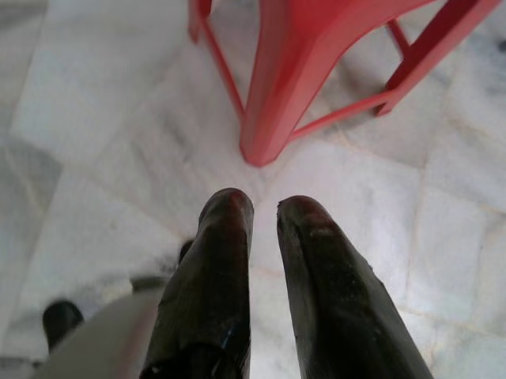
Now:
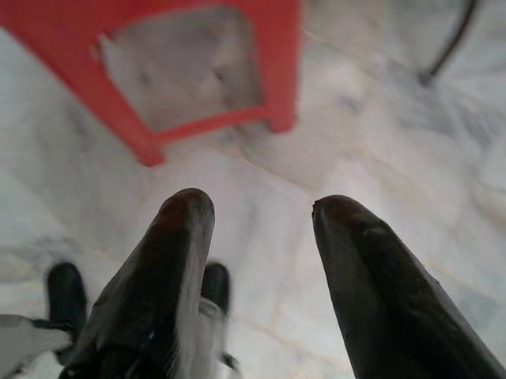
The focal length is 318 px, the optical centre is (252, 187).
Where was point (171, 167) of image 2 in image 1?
[281, 164]
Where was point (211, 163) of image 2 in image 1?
[320, 154]
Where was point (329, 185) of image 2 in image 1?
[433, 160]
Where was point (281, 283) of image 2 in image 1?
[406, 260]
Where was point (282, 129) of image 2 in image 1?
[386, 111]
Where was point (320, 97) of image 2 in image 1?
hidden
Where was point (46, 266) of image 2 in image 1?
hidden
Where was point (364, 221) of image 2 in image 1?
on the gripper
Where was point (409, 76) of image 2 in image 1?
[486, 45]
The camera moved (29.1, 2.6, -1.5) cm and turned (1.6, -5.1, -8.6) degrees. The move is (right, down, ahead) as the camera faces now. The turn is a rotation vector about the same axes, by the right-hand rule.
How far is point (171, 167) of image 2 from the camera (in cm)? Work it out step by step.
Match in image 1: (281, 164)
Lens distortion: small
Without the rotation = (281, 164) rotated by (-1.6, 5.1, 8.6) degrees = (312, 179)
Shift in x = 312 - 171 = 141 px
Pixels from centre = 312 - 252 = 60 px
Depth = (focal length * move right - pixels from centre * move ahead) / shift = (318 * 29.1 - 60 * (-1.5)) / 141 = (9253.8 - (-90)) / 141 = 9343.8 / 141 = 66.3 cm
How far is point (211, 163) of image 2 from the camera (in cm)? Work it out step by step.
Match in image 1: (320, 154)
Lens distortion: small
Without the rotation = (320, 154) rotated by (-1.6, 5.1, 8.6) degrees = (354, 175)
Shift in x = 354 - 211 = 143 px
Pixels from centre = 354 - 252 = 102 px
Depth = (focal length * move right - pixels from centre * move ahead) / shift = (318 * 29.1 - 102 * (-1.5)) / 143 = (9253.8 - (-153)) / 143 = 9406.8 / 143 = 65.8 cm
